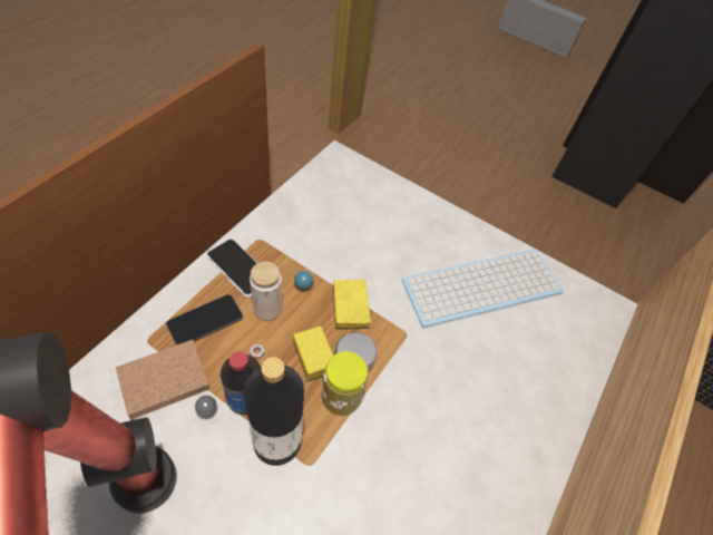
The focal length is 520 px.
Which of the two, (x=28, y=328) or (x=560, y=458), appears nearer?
(x=560, y=458)

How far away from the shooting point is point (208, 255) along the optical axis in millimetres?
1163

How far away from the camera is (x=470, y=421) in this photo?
100.7 cm

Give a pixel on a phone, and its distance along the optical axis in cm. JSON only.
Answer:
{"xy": [233, 264], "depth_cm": 115.6}

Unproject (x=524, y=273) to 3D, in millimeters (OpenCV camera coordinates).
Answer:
(393, 14, 1217)

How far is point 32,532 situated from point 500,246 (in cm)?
111.4

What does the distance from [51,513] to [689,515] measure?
1.69 meters

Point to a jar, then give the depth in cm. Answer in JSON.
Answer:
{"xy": [266, 290], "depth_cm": 99.7}

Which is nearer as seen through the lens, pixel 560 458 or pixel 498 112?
pixel 560 458

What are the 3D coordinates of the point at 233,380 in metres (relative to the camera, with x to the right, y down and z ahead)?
(-0.207, 0.190, 0.871)

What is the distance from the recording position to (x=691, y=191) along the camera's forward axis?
90.89 inches

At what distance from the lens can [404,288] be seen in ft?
3.85

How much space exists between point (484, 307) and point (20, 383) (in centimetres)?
93.7

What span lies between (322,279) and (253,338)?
0.682ft

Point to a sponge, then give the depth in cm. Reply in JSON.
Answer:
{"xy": [312, 352], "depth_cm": 101.5}

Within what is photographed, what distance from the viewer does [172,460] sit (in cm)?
87.9

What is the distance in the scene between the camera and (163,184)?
1.33 metres

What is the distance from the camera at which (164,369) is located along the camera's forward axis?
3.210 feet

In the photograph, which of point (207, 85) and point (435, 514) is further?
point (207, 85)

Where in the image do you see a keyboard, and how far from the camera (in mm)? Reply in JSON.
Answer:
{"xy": [479, 288], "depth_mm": 1178}

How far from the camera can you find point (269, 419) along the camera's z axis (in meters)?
0.73
